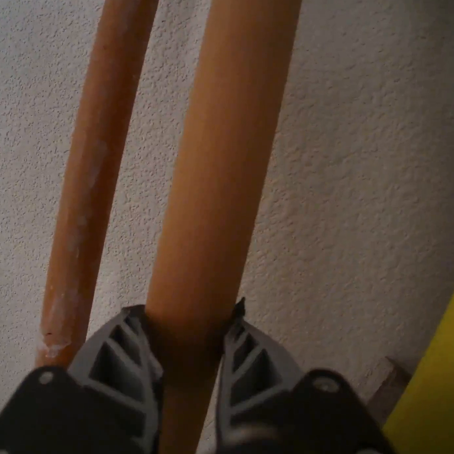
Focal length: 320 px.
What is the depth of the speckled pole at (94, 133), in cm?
13.9
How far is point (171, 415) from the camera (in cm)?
11.2
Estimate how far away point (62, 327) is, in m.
0.148
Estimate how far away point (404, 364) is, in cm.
21.4
